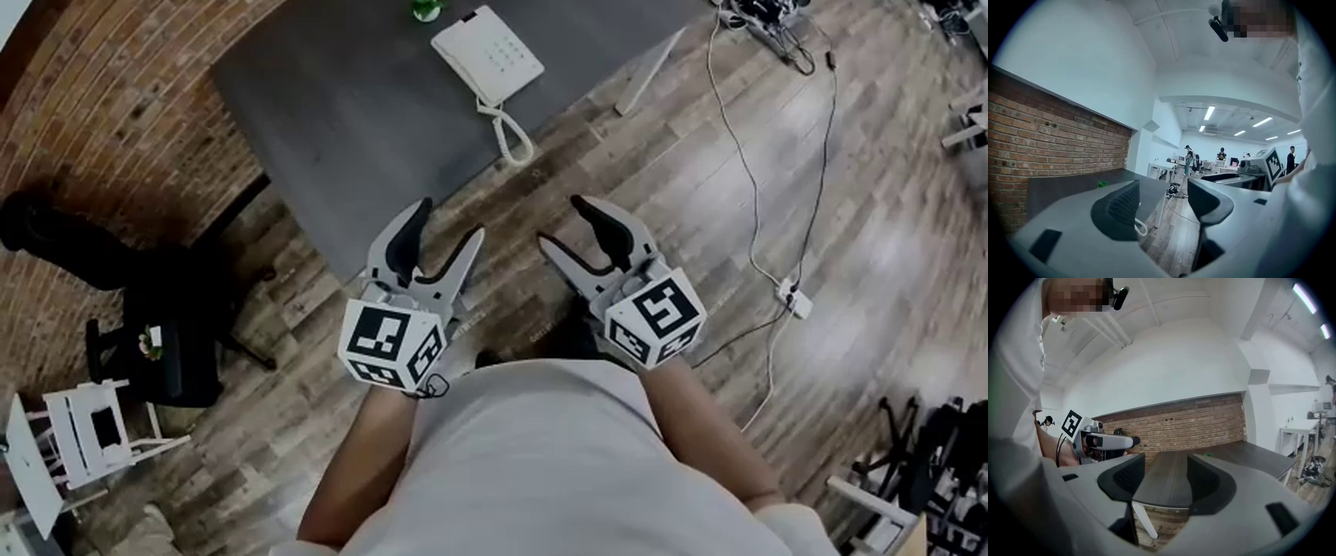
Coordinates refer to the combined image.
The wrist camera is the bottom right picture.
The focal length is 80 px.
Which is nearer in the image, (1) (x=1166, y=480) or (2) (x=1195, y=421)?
(1) (x=1166, y=480)

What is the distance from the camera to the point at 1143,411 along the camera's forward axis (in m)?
1.25

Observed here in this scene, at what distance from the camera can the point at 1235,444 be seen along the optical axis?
805mm

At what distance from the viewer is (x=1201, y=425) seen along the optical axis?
1.03 metres

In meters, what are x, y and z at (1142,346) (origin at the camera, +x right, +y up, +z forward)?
(-0.382, 1.227, 1.201)

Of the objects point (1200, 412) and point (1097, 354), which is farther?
point (1097, 354)

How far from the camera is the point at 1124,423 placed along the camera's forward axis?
4.368 ft

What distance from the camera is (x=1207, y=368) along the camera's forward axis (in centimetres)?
91.5

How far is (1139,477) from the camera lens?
9.0 cm

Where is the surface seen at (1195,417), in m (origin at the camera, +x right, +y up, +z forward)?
(0.428, -0.033, 1.055)

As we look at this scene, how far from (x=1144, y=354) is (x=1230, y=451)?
1.81m

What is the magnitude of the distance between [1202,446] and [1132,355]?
72.35 inches

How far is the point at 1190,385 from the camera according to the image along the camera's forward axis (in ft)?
3.17

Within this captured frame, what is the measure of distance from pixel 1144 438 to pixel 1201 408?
3.053 feet

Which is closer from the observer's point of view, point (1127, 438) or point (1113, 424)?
point (1127, 438)

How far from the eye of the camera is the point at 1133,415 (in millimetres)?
1288

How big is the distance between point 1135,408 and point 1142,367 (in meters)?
0.65
